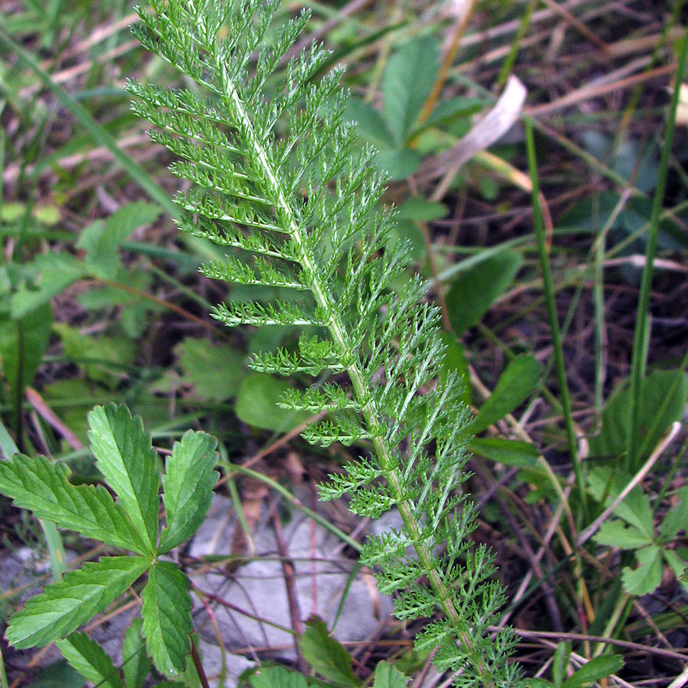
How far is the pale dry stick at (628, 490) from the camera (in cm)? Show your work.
Opposite edges: (681, 423), (578, 546)
Real size ≈ 4.1 cm
Size in the image = √((681 - 578)² + (546 - 423)²) = 160 px
Focal length ≈ 1130 px
Depth = focal length × real size / size in the image = 1130 × 4.1 / 160 = 29.0 cm
